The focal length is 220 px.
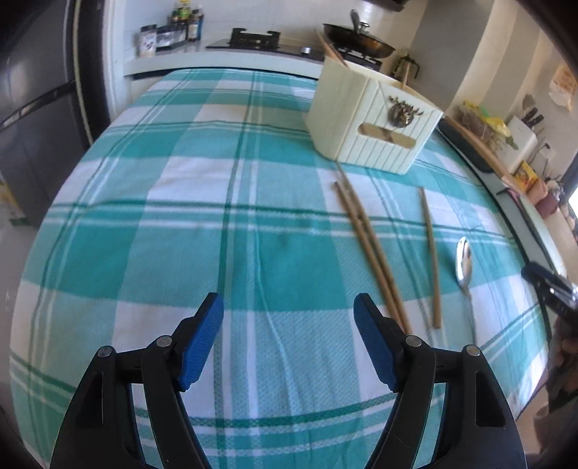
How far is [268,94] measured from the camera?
0.397 metres

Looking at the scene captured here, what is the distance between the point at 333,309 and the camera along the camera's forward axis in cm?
16.3

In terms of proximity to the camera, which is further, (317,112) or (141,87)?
(141,87)

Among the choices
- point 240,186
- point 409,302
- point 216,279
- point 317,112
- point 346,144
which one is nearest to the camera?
point 216,279

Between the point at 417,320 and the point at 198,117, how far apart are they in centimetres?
38.6

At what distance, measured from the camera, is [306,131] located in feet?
1.052

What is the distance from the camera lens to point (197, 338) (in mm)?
78

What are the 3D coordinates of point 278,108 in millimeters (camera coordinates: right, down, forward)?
(-16, -237, 357)

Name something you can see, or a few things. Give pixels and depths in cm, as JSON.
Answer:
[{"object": "metal spoon", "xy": [465, 267], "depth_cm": 20.6}, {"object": "teal plaid tablecloth", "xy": [202, 201], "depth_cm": 19.6}, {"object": "cream ribbed utensil holder", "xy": [371, 119], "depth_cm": 22.7}]

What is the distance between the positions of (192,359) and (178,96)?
0.454 metres

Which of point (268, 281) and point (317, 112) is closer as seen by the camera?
point (268, 281)

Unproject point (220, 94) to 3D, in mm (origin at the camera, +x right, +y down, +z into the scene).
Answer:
(-130, -284, 359)

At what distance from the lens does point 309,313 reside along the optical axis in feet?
0.516

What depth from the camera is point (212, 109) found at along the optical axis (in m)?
0.313

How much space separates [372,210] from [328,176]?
67mm

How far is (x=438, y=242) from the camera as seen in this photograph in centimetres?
23.9

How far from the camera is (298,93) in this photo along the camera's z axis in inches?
17.06

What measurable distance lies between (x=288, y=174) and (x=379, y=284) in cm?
15.1
